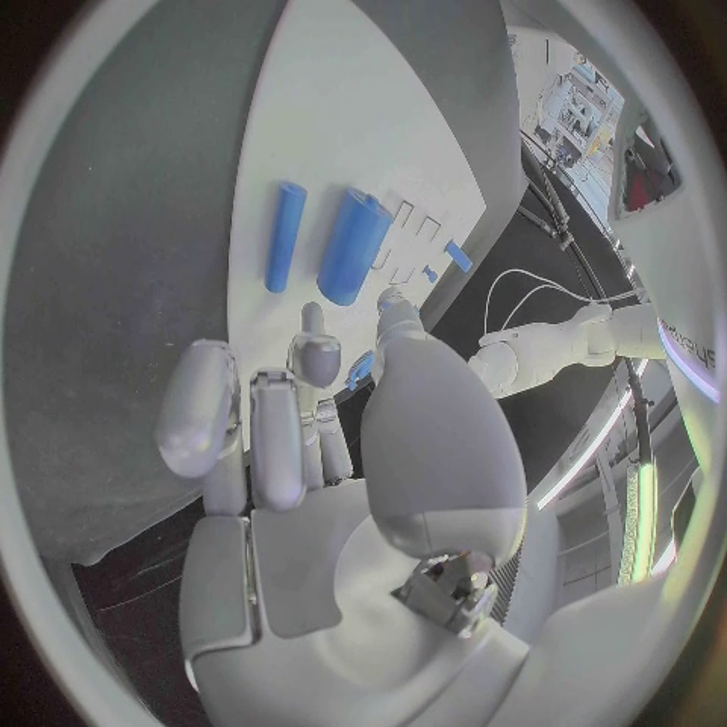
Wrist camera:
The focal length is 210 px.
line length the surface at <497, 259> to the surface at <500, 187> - 16.0 inches
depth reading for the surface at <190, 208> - 2.5 inches
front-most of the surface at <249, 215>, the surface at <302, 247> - the surface at <249, 215>
